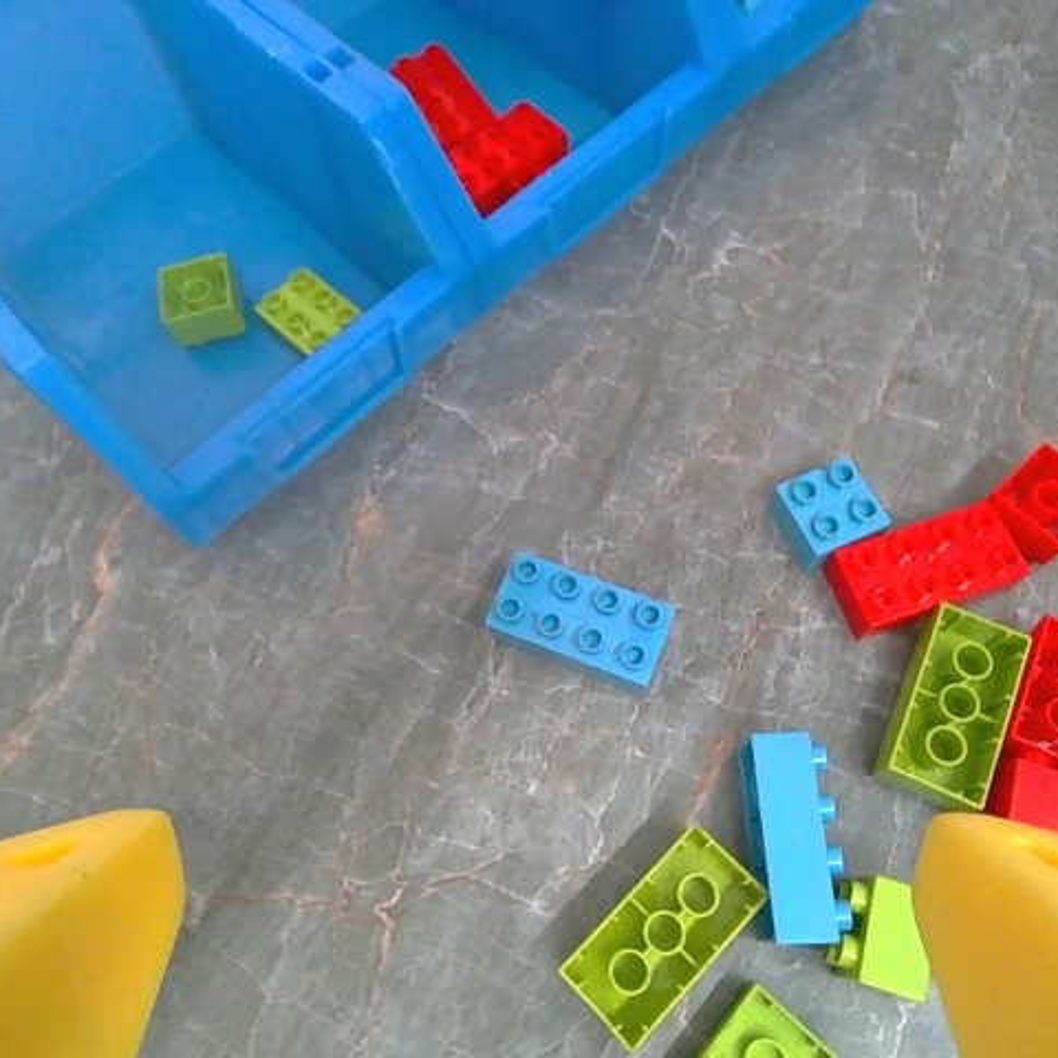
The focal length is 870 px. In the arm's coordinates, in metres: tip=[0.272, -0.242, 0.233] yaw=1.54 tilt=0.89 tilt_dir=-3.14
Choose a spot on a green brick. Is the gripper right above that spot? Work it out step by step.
Green brick: at (635, 968)
Spot straight below the gripper: (579, 908)
Gap right in the picture: about 0.018 m
Gap up in the picture: about -0.018 m
Picture right, in the arm's axes = (cos(yaw), sin(yaw)) = (cos(1.54), sin(1.54)) = (0.031, 1.000)
Picture up, in the arm's axes = (-sin(yaw), cos(yaw)) = (-1.000, 0.031)
Move = gap right * picture right + gap up * picture up = 0.018 * (0.031, 1.000) + (-0.018) * (-1.000, 0.031) = (0.019, 0.017) m
New position = tip + move = (0.272, -0.242) + (0.019, 0.017) = (0.291, -0.225) m
Distance to move = sqrt(0.019^2 + 0.017^2) = 0.025 m
Lined up (within 0.02 m)? 0.025 >= 0.02, so no
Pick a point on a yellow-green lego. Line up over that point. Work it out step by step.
Yellow-green lego: at (199, 296)
Spot straight below the gripper: (579, 908)
Gap right in the picture: about -0.167 m
Gap up in the picture: about 0.255 m
Picture right, in the arm's axes = (cos(yaw), sin(yaw)) = (cos(1.54), sin(1.54)) = (0.031, 1.000)
Picture up, in the arm's axes = (-sin(yaw), cos(yaw)) = (-1.000, 0.031)
Move = gap right * picture right + gap up * picture up = -0.167 * (0.031, 1.000) + 0.255 * (-1.000, 0.031) = (-0.260, -0.159) m
New position = tip + move = (0.272, -0.242) + (-0.260, -0.159) = (0.012, -0.401) m
Distance to move = sqrt((-0.260)^2 + (-0.159)^2) = 0.305 m
Lined up already (within 0.02 m)? 0.305 >= 0.02, so no
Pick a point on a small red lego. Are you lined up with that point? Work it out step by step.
Small red lego: at (1052, 497)
Spot straight below the gripper: (579, 908)
Gap right in the picture: about 0.181 m
Gap up in the picture: about 0.140 m
Picture right, in the arm's axes = (cos(yaw), sin(yaw)) = (cos(1.54), sin(1.54)) = (0.031, 1.000)
Picture up, in the arm's axes = (-sin(yaw), cos(yaw)) = (-1.000, 0.031)
Move = gap right * picture right + gap up * picture up = 0.181 * (0.031, 1.000) + 0.140 * (-1.000, 0.031) = (-0.134, 0.185) m
New position = tip + move = (0.272, -0.242) + (-0.134, 0.185) = (0.138, -0.057) m
Distance to move = sqrt((-0.134)^2 + 0.185^2) = 0.228 m
Lined up (within 0.02 m)? 0.228 >= 0.02, so no
